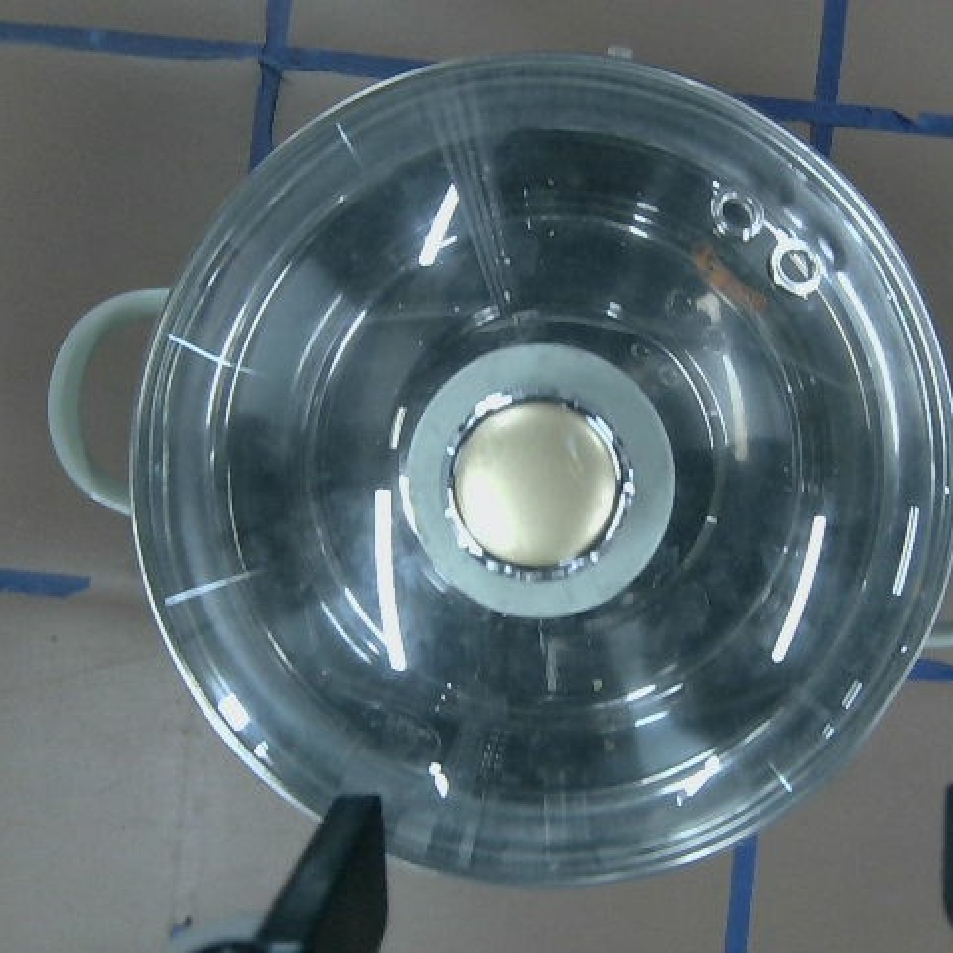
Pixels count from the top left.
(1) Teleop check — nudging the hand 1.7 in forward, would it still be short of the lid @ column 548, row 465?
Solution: yes
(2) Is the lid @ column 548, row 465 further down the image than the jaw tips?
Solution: no
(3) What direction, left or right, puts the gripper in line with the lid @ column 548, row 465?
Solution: left
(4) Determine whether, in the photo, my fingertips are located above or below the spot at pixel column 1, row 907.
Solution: above
